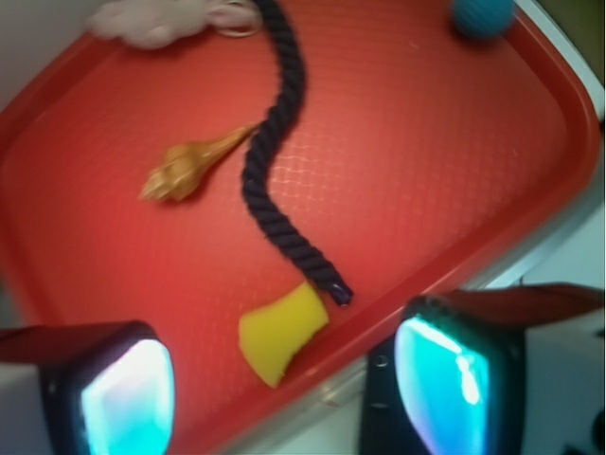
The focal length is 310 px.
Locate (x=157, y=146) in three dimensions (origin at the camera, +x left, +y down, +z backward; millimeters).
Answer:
(95, -63, -226)

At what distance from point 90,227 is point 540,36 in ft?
1.150

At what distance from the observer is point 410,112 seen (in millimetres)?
209

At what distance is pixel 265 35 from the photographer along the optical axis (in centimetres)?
22.2

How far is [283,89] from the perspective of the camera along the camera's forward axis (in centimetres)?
21.5

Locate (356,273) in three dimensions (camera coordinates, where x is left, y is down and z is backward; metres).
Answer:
(-0.045, 0.027, -0.203)

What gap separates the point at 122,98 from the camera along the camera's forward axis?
232mm

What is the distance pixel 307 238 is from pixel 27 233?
0.220 m

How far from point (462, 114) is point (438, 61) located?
4.2 centimetres

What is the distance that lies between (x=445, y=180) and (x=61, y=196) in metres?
0.281

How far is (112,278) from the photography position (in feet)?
0.729

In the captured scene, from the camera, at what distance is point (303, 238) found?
0.204 meters

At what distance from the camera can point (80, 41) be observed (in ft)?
0.753

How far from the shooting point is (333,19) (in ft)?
0.719

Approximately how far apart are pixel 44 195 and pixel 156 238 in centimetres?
10.4

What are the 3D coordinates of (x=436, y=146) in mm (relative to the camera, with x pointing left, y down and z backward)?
(-100, -57, -205)

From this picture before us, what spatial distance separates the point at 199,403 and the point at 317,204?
158 mm

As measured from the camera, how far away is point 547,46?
0.192m
